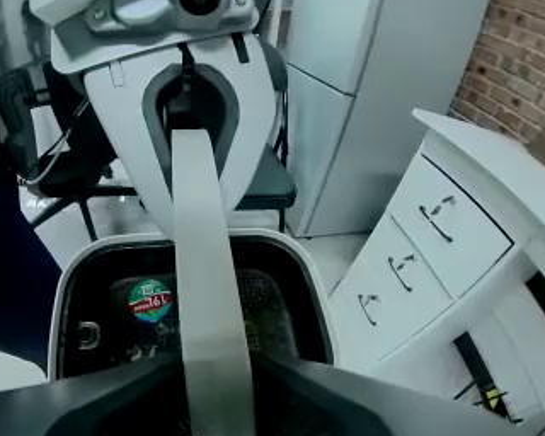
> Which is closest to the camera between point (43, 240) and point (232, 74)?
Closer: point (232, 74)
> Is point (205, 101) further back in the scene than point (157, 193)? (yes/no)
Yes.
> Range to point (246, 407)?
Somewhere near 78mm.
